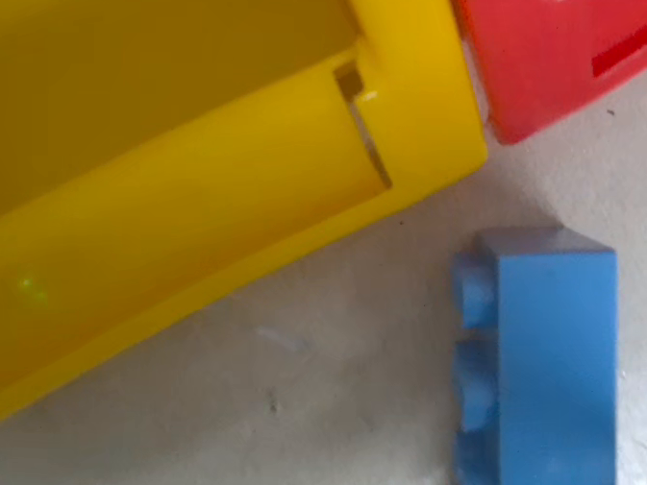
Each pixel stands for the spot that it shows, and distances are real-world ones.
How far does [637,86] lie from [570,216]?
29 millimetres

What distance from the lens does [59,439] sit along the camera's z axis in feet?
0.466

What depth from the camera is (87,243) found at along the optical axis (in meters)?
0.093

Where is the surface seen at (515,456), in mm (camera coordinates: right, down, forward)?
(30, 31, 100)

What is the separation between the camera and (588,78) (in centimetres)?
8.7

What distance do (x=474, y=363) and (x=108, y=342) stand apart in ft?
0.177

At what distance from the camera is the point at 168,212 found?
0.092m

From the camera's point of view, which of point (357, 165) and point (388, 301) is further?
point (388, 301)

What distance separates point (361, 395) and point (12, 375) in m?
0.058

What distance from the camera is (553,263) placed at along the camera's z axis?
0.096 m

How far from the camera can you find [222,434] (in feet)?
0.454

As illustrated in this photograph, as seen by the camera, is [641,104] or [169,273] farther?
[641,104]

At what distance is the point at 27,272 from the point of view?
0.309 feet

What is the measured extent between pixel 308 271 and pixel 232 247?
36 mm

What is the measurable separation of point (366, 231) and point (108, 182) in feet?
0.176

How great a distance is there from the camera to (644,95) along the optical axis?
119 millimetres

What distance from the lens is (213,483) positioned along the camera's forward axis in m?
0.140

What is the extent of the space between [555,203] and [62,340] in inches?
3.34

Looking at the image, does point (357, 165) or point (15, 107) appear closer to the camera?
point (357, 165)

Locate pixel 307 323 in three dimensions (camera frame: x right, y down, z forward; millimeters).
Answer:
(-2, 14, 134)

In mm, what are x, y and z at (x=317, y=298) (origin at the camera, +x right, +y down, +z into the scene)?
(0, 10, 133)
